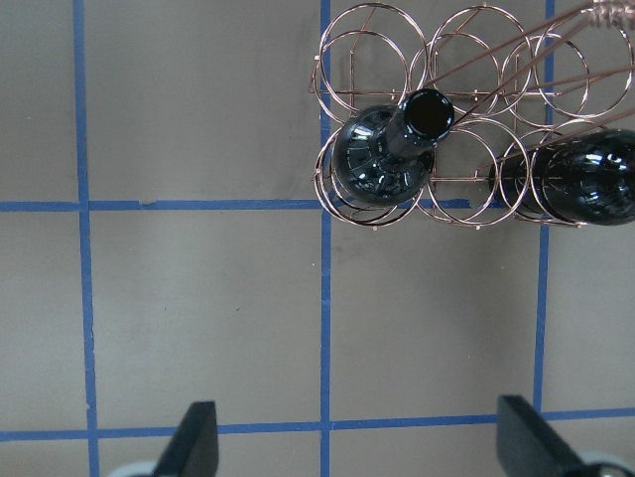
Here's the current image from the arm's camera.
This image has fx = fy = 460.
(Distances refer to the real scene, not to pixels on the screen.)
Measure the spot at [610, 253] to the spot at [451, 38], straight line.
=> Roughly 29.0 cm.
Check whether the distance from the camera to the spot at [451, 38] exceeds 58 cm.
=> No.
Depth reading at the spot at [460, 456]?
=> Roughly 50.8 cm.
